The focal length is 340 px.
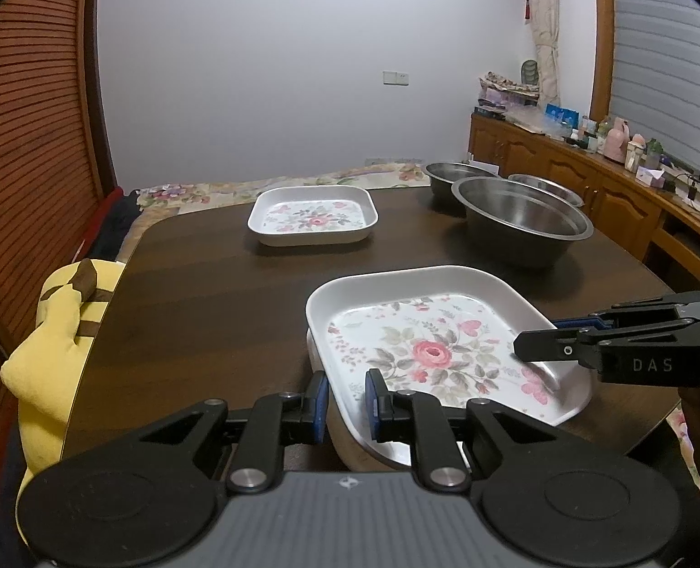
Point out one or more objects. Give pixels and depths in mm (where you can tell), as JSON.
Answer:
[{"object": "dark wooden table", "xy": [202, 303], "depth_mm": 285}, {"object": "white square floral plate", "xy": [439, 344], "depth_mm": 202}, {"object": "wooden sideboard", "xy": [575, 167], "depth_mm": 1313}, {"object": "yellow plush cushion", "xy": [57, 344]}]

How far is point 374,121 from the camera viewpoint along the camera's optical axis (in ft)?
6.595

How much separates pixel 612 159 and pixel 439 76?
1.218 meters

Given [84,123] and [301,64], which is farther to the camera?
[301,64]

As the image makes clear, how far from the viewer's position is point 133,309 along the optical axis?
0.906ft

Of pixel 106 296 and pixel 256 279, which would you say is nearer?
pixel 256 279

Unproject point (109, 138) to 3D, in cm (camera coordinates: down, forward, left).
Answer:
(-94.0, 159.0, 149.9)

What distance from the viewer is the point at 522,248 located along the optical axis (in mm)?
313

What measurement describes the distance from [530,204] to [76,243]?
1138 millimetres

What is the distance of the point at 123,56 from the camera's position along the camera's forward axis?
1.322 m

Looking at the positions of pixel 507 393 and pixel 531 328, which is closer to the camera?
pixel 507 393

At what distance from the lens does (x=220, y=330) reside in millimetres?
257

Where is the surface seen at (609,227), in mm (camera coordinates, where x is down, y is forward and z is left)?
(-269, 1174, -1155)

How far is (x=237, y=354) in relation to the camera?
0.776ft

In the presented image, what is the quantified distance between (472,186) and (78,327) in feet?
1.892

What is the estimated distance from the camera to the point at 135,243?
84.7cm

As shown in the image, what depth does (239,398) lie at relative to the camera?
203mm

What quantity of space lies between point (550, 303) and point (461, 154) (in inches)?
89.86
